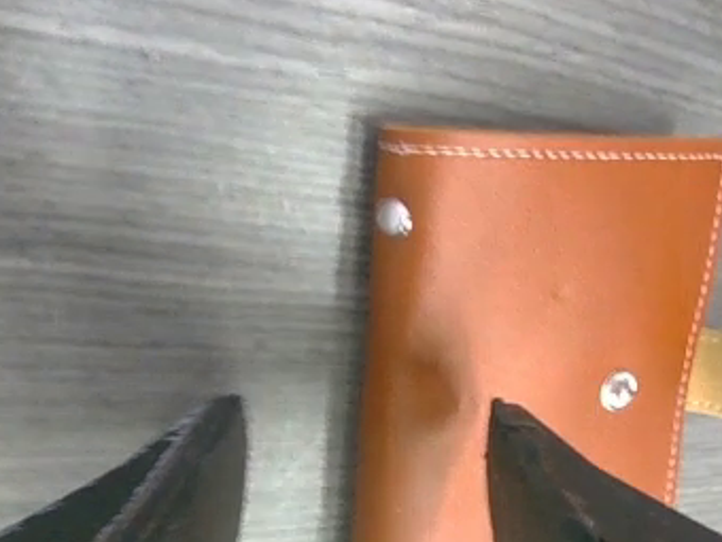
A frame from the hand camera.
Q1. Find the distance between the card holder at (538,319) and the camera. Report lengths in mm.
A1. 162 mm

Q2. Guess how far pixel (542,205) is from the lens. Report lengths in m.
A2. 0.156 m

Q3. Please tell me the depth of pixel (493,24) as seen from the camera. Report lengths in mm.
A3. 160 mm

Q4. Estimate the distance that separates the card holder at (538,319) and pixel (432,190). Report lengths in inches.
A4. 1.4 in

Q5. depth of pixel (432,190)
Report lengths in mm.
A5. 147 mm

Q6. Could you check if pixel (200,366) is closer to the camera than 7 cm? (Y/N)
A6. N

